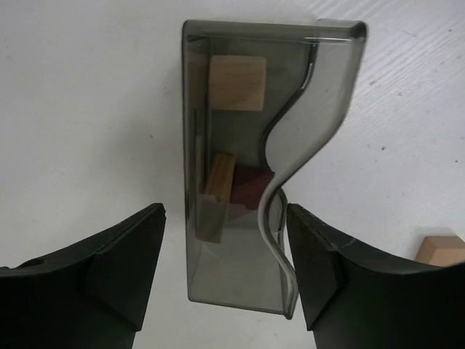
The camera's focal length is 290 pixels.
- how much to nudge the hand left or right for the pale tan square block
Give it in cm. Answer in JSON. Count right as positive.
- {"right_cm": 0.8}
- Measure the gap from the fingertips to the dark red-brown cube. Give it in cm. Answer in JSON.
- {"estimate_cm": 5.5}
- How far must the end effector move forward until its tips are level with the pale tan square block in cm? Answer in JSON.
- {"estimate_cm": 5.5}
